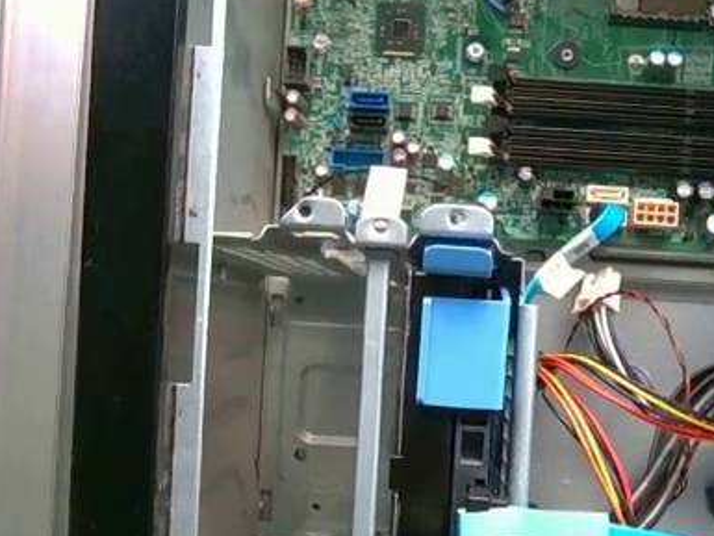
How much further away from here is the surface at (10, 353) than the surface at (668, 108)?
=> Roughly 5.4 cm.
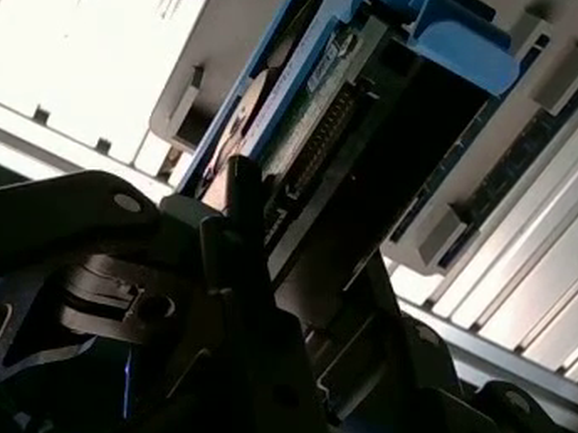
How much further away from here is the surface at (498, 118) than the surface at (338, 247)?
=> Roughly 26.8 cm.
